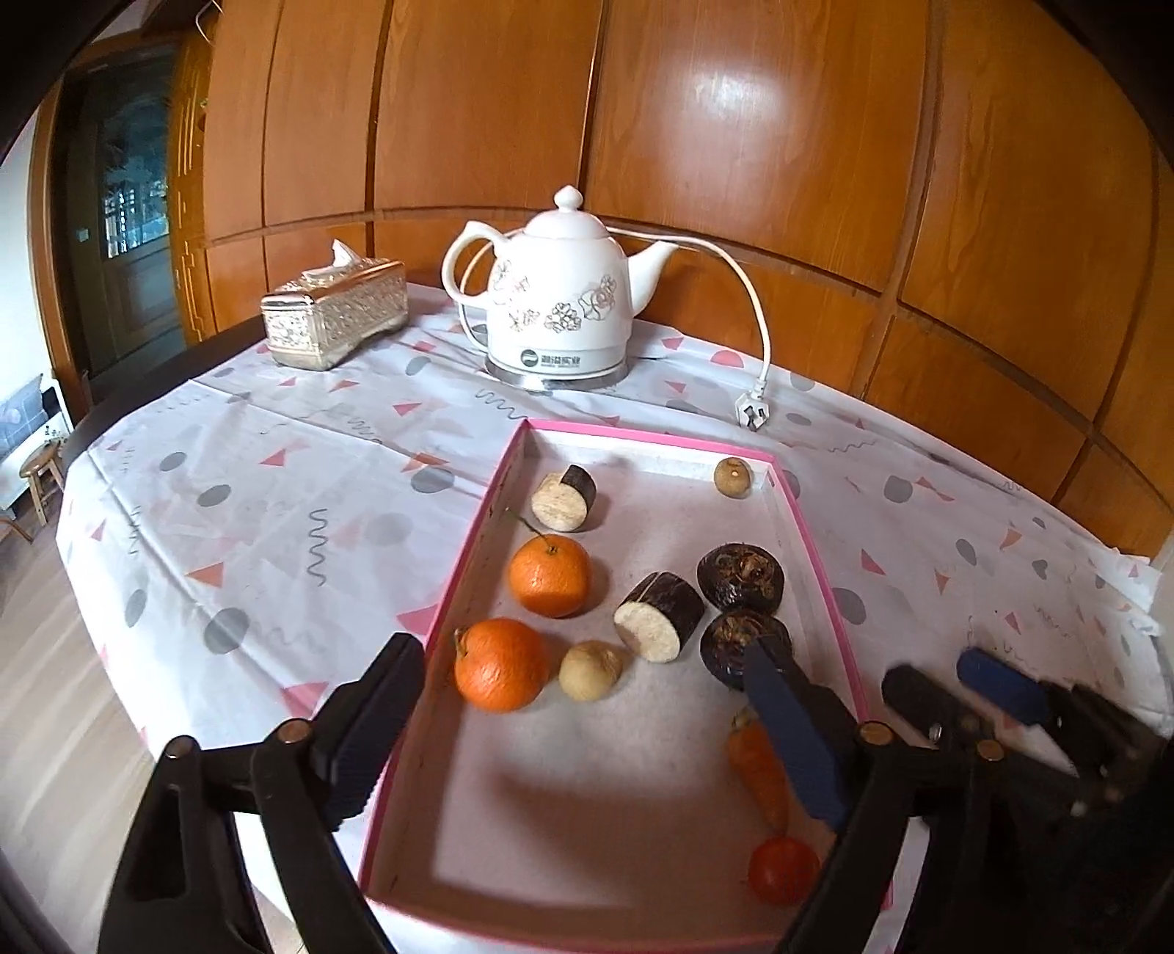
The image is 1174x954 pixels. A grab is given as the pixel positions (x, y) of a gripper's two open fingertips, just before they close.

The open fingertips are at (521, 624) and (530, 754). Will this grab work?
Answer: Yes

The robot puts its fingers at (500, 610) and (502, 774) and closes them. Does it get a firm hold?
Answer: Yes

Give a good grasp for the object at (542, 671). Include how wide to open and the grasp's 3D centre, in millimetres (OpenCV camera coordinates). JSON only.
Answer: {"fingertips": [[435, 688], [573, 678]], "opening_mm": 59, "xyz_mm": [-33, 73, 178]}

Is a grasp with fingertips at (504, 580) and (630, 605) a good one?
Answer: No

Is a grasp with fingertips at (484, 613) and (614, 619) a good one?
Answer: No

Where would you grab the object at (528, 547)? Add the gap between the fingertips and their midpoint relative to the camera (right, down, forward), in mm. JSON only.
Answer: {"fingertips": [[490, 626], [595, 559]], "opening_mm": 69, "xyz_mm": [-18, 39, 221]}

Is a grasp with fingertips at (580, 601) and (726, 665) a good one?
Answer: No

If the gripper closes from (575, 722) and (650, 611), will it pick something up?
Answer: No

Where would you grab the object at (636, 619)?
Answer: [[586, 663], [706, 596]]

